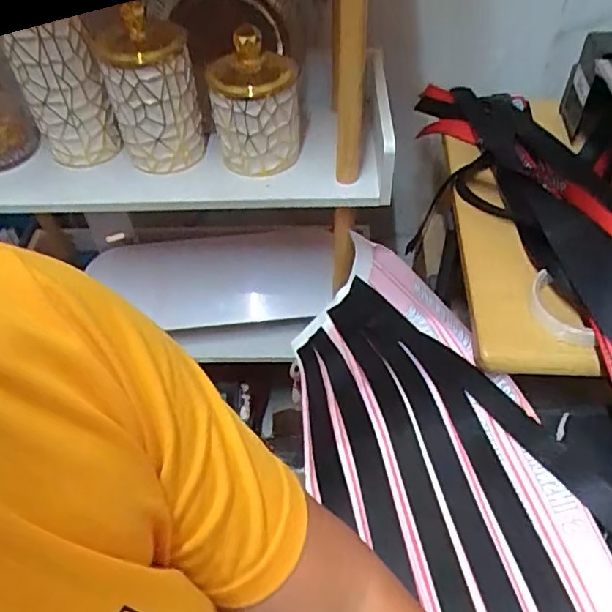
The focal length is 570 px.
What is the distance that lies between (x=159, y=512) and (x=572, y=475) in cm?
35.2

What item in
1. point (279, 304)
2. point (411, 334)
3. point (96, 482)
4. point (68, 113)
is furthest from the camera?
point (279, 304)

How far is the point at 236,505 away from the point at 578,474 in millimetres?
311

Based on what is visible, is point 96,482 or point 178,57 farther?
point 178,57

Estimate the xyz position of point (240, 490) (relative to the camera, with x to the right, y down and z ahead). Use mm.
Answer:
(-32, 90, 278)

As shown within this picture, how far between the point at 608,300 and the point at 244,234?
25.99 inches

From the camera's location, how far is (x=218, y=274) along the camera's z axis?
1107 mm

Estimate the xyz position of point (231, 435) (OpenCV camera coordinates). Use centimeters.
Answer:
(-3.7, 6.5, 28.5)

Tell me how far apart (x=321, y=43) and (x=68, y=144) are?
40.2 centimetres

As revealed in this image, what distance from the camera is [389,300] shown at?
27.56 inches

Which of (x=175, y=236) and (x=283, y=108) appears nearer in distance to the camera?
(x=283, y=108)

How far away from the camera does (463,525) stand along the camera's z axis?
0.444 m

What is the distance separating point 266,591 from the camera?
0.285 m

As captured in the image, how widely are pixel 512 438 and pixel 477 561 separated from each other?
0.348 ft

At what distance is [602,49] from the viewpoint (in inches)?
25.31

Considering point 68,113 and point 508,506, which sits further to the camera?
point 68,113

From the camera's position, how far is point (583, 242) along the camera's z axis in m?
0.523

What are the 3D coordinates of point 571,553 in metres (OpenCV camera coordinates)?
(0.196, 0.183, 0.420)

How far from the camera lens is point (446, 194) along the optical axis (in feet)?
2.308

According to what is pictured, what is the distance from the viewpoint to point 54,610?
0.660 feet

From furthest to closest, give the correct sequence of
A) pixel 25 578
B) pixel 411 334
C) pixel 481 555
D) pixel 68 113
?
pixel 68 113 > pixel 411 334 > pixel 481 555 > pixel 25 578

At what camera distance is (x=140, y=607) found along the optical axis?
22.6 centimetres

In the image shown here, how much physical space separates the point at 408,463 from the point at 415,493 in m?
0.027
